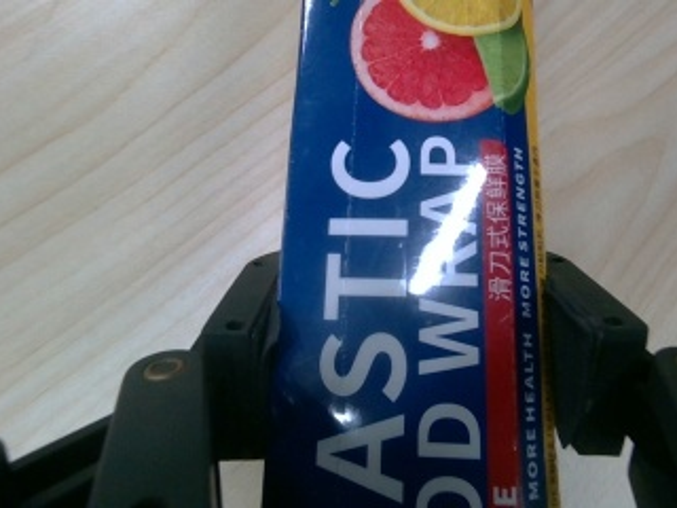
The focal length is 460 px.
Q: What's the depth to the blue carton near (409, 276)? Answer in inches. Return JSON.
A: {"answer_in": 3.2}
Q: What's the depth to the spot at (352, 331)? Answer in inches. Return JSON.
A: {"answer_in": 3.2}
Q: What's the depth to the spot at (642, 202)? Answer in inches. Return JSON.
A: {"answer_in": 5.8}
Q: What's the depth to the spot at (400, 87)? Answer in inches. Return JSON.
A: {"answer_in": 3.6}
